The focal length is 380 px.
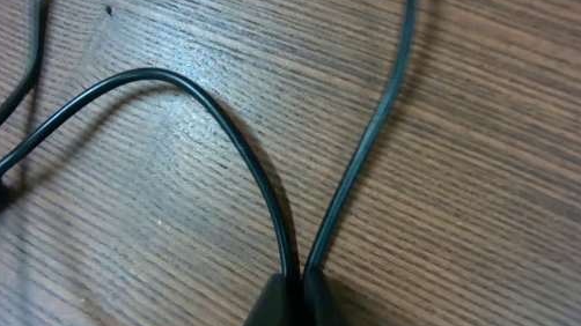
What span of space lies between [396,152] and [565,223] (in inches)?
1.76

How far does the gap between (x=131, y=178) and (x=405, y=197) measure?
3.15 inches

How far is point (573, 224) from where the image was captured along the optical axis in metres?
0.09

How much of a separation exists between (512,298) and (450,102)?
5.2cm

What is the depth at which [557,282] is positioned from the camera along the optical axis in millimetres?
90

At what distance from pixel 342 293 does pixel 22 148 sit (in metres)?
0.11

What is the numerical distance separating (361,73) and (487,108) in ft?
0.11

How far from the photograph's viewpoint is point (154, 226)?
111 millimetres

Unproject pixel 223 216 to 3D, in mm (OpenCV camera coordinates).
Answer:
(-19, 15, 108)

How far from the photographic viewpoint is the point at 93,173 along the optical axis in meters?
0.12

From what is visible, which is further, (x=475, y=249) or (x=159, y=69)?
(x=159, y=69)

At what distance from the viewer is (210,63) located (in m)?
0.11

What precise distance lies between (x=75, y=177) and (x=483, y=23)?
128mm

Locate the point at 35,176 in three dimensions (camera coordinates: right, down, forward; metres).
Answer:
(-0.081, 0.004, 0.121)

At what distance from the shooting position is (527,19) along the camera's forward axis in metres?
0.10

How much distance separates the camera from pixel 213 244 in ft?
0.35

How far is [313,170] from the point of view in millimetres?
104

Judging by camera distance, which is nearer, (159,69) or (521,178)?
(521,178)

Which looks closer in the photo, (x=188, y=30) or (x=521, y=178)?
(x=521, y=178)

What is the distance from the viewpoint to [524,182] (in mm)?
94

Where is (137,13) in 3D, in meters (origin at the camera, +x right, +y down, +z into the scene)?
(-0.049, -0.048, 0.120)
